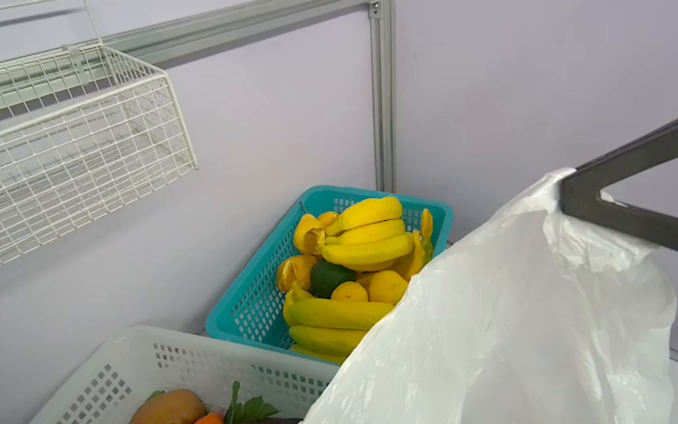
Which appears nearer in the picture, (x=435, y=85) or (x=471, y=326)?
(x=471, y=326)

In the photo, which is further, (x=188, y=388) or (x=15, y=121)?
(x=188, y=388)

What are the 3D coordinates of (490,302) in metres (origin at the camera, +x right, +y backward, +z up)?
(0.079, -0.211, -0.044)

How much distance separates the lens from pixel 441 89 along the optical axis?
715 mm

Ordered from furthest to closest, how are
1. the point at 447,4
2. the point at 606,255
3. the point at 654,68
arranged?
the point at 447,4 → the point at 654,68 → the point at 606,255

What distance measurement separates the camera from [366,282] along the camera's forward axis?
0.603m

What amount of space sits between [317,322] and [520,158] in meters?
0.396

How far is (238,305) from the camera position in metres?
0.568

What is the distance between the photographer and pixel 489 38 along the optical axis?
2.044 ft

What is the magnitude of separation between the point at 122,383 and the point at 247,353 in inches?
6.87

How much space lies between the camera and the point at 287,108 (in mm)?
669

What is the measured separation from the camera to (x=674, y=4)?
18.09 inches

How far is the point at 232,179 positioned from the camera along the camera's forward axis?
63.6 cm

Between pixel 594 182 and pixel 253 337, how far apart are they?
1.664 ft

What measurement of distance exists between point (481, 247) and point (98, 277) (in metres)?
0.506

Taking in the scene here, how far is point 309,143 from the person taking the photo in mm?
724

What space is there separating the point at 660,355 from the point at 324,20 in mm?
604

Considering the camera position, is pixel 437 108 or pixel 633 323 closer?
pixel 633 323

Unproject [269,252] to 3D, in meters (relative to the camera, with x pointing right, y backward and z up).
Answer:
(-0.104, -0.638, -0.059)

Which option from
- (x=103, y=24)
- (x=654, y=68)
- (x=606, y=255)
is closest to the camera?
(x=606, y=255)

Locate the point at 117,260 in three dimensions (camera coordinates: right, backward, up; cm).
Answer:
(-28.4, -54.9, -6.1)

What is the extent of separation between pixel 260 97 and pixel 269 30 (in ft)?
0.275

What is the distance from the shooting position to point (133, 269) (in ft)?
1.861
